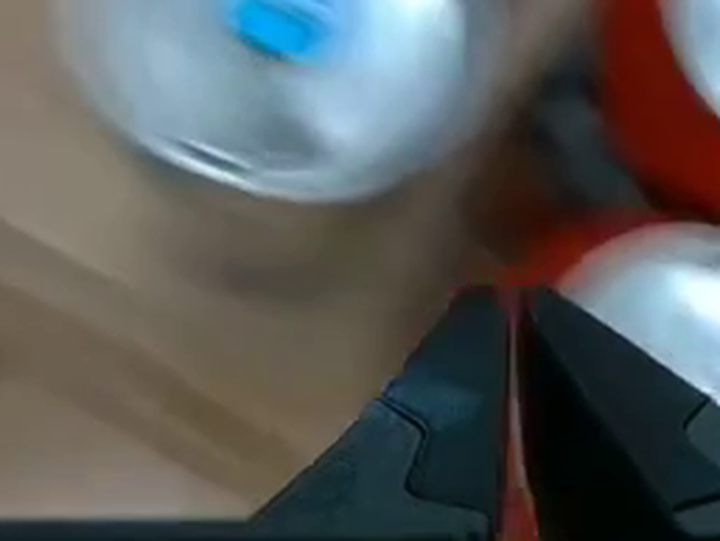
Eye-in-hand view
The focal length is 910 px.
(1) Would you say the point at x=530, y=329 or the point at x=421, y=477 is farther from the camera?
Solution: The point at x=530, y=329
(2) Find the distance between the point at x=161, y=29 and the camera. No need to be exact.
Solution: Around 0.11 m
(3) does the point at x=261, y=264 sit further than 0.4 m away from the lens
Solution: No
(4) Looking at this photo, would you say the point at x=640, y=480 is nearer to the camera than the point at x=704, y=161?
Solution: Yes
